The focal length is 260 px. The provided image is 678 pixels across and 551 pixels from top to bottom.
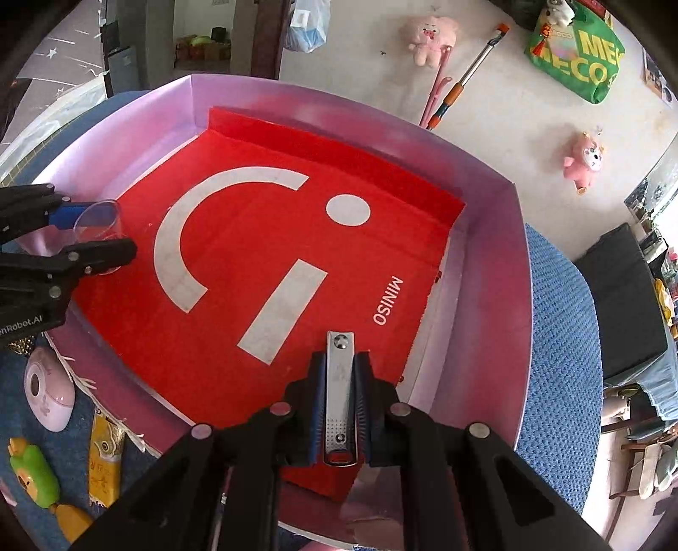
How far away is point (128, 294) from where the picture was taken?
0.120m

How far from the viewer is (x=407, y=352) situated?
0.139m

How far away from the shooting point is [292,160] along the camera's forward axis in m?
0.194

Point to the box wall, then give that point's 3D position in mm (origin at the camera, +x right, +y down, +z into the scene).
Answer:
(487, 297), at (82, 2, 128)

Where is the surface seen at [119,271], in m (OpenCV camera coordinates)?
(-0.145, -0.015, 0.124)

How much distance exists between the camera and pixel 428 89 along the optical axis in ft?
2.383

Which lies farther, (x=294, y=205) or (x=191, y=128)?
(x=191, y=128)

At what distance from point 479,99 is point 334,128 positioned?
92.5 cm

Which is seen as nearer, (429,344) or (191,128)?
(429,344)

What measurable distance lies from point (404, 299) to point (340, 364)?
2.50 inches

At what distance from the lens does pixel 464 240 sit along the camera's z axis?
0.184m

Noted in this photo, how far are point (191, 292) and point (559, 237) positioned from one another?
139.2cm

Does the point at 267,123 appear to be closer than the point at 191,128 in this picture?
Yes

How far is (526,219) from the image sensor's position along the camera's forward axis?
94.3cm

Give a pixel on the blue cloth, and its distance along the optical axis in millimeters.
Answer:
[559,339], 177 millimeters

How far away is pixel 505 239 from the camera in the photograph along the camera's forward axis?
0.426 feet

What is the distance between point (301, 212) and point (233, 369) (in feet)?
0.369

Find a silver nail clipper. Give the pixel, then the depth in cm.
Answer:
(339, 382), 10.6 cm

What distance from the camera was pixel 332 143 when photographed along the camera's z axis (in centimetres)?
17.7

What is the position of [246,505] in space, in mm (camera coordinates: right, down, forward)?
(-19, 43, 38)

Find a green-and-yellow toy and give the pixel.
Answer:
[34, 475]

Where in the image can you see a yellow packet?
[104, 462]
